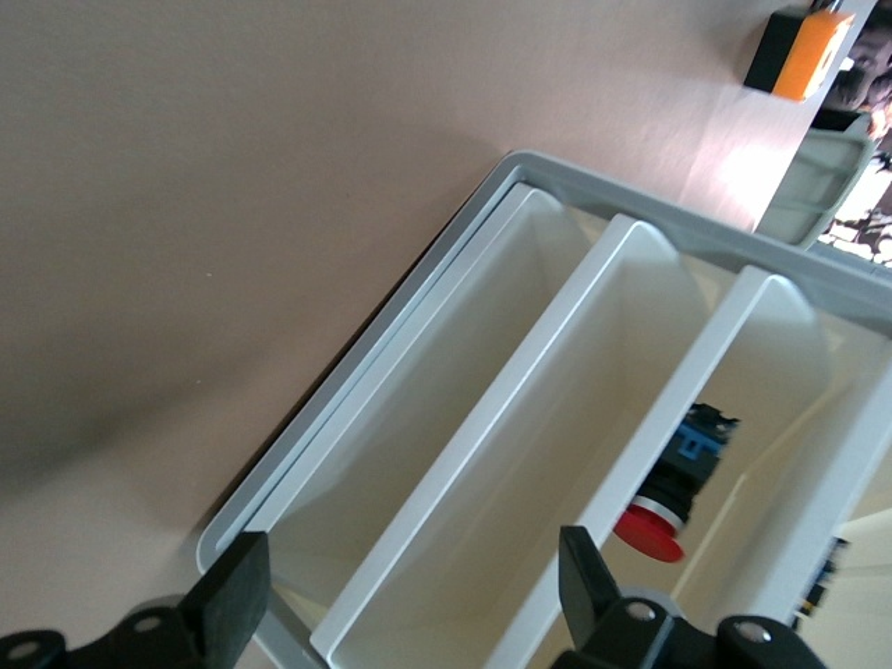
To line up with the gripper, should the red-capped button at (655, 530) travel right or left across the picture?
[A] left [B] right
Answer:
[A] left
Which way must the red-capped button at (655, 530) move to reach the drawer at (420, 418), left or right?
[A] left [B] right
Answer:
[A] left
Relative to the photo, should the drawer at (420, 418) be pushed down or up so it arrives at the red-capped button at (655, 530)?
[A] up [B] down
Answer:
[B] down
